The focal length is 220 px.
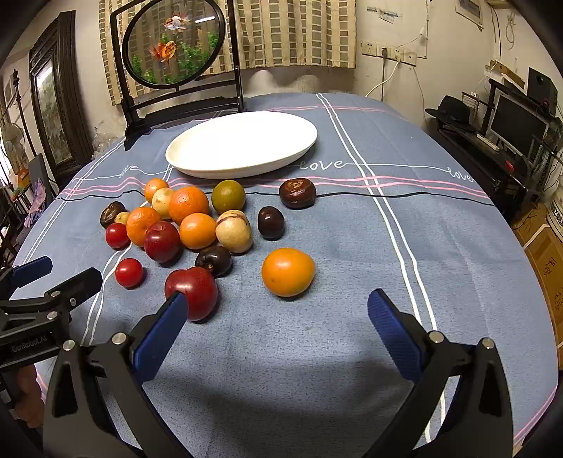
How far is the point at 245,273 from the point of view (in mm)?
182

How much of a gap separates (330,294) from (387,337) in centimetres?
8.3

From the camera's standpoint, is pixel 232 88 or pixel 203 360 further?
pixel 232 88

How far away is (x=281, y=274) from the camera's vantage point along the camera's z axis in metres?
0.149

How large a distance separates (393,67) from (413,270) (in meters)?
1.239

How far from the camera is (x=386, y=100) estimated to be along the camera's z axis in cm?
95.6

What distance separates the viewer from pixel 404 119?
44.2 cm

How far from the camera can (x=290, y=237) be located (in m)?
0.210

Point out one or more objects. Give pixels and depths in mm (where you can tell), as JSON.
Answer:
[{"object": "lone orange fruit", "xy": [288, 271], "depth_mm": 148}, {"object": "red plum", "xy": [192, 292], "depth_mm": 138}, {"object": "monitor", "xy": [514, 123]}]

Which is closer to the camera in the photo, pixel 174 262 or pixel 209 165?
pixel 174 262

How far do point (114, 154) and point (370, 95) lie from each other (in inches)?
47.00

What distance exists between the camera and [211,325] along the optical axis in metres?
0.150

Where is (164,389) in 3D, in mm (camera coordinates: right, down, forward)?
(-84, 117, 110)

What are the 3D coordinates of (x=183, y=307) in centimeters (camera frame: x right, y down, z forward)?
(-5.0, 4.1, 10.0)

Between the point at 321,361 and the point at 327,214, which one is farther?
the point at 327,214

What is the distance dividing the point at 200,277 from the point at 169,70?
1.876ft

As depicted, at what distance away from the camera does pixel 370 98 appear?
559 mm

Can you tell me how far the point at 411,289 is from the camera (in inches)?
6.06
